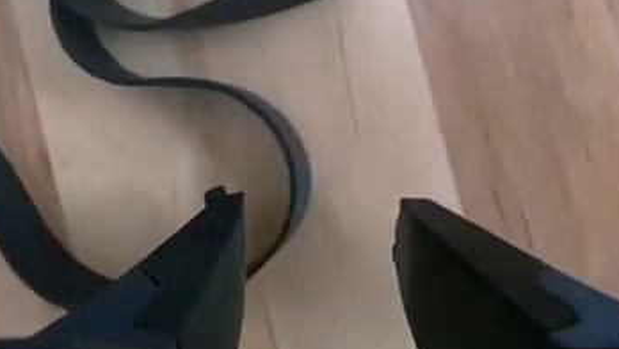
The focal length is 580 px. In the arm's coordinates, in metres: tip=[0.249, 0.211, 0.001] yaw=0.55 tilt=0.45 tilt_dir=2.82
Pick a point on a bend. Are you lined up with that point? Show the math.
Bend: at (299, 187)
Spot straight below the gripper: (339, 202)
Error right in the image ≈ -0.007 m
Error up in the image ≈ 0.003 m
Image right, in the arm's axes = (cos(yaw), sin(yaw)) = (cos(0.55), sin(0.55)) = (0.853, 0.523)
Image up, in the arm's axes = (-sin(yaw), cos(yaw)) = (-0.523, 0.853)
Move = error right * image right + error up * image up = -0.007 * (0.853, 0.523) + 0.003 * (-0.523, 0.853) = (-0.008, -0.001) m
Goal = tip + move = (0.249, 0.211) + (-0.008, -0.001) = (0.241, 0.210) m
Distance to move = sqrt((-0.008)^2 + (-0.001)^2) = 0.008 m
Lined up (within 0.02 m)? 0.008 < 0.02, so yes
